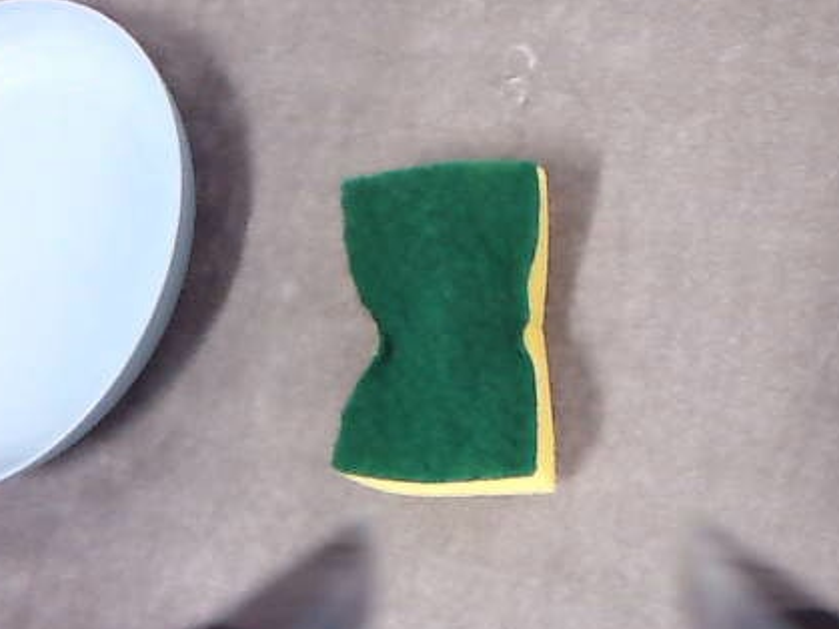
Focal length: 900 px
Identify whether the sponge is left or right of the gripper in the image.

left

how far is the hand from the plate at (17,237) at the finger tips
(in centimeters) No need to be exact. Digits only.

33

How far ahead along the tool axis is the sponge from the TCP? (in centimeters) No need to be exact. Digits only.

14

